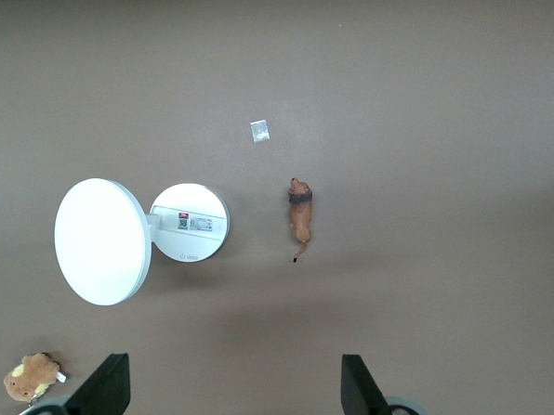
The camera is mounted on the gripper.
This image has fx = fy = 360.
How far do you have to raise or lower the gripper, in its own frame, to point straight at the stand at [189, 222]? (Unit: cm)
The gripper should go 4 cm up.

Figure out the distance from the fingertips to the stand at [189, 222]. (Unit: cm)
My estimate: 40 cm.

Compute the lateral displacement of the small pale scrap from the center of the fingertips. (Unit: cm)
That's 1 cm right.

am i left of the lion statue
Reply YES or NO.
YES

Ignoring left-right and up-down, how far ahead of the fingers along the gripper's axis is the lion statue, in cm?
Approximately 36 cm.

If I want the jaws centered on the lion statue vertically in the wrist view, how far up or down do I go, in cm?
5 cm up in the wrist view.

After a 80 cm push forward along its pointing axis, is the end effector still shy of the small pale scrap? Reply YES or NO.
NO

